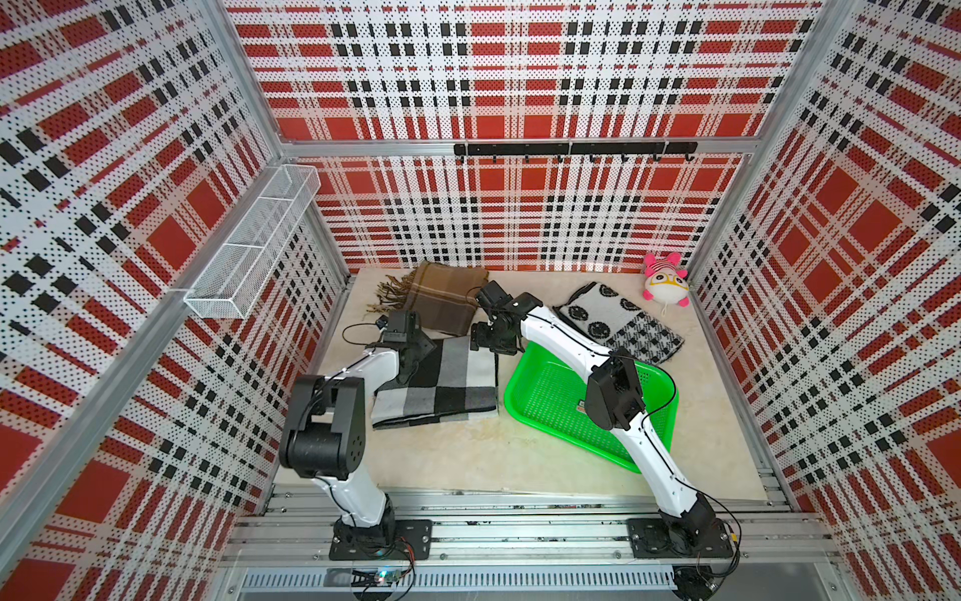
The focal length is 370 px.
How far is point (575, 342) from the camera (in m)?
0.661
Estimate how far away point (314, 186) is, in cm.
91.7
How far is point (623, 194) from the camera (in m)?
1.061
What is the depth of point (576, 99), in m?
0.846
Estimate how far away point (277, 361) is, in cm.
92.2
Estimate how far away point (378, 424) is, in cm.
89.8
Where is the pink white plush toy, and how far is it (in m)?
(666, 283), 1.110 m
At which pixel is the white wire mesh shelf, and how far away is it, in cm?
(228, 287), 69.5 cm
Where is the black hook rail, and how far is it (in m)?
(527, 151), 0.899 m
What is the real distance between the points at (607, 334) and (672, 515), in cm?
48.0
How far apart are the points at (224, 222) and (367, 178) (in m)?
0.368
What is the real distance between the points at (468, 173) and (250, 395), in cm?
75.5
